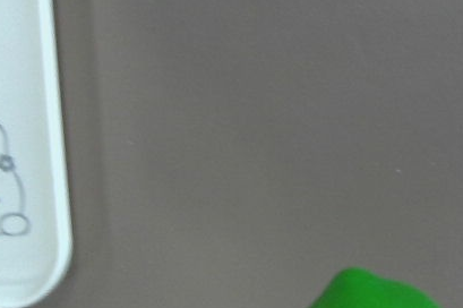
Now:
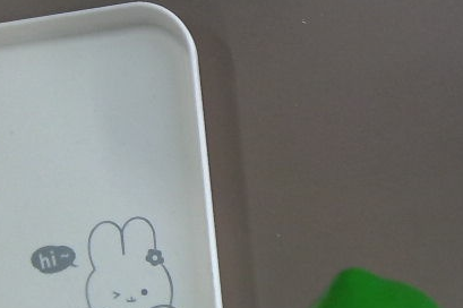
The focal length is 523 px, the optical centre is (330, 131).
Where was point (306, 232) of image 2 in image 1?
[158, 139]
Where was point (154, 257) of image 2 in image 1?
[5, 163]
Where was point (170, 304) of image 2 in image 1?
[21, 212]
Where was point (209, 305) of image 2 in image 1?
[59, 214]
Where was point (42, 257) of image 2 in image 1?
out of view
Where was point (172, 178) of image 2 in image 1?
[25, 80]
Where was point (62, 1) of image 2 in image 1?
out of view
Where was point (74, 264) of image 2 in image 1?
out of view
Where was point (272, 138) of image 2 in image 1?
[126, 38]
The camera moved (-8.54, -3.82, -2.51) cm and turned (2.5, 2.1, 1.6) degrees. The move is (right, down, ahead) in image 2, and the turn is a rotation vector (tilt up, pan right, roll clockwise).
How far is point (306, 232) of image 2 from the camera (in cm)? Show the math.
Match in image 1: (158, 139)
Lens distortion: small
With the camera's turn undone = (158, 139) rotated by (-2.5, -2.1, -1.6) degrees = (137, 167)
Disparity in x = 137 − 306 = -169 px
Pixels from centre = 137 − 330 = -193 px
Depth = (focal length × move right − pixels from centre × move ahead) / disparity = (523 × (-8.54) − (-193) × (-2.51)) / (-169) = (-4466.42 − 484.43) / (-169) = -4950.85 / (-169) = 29.3 cm
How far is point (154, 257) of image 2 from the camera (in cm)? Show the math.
Match in image 1: (5, 163)
Lens distortion: small
With the camera's turn undone = (5, 163) rotated by (-2.5, -2.1, -1.6) degrees = (-22, 197)
Disparity in x = -22 − 154 = -176 px
Pixels from centre = -22 − 330 = -352 px
Depth = (focal length × move right − pixels from centre × move ahead) / disparity = (523 × (-8.54) − (-352) × (-2.51)) / (-176) = (-4466.42 − 883.52) / (-176) = -5349.94 / (-176) = 30.4 cm
